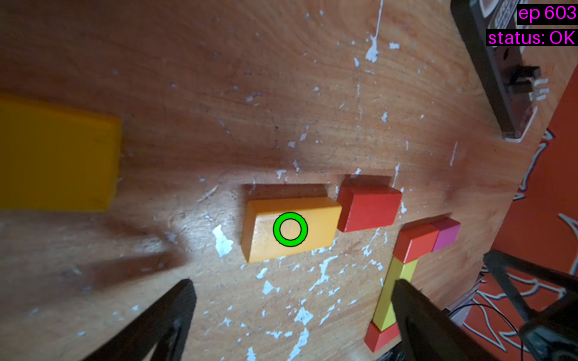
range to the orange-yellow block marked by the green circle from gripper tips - 1 in
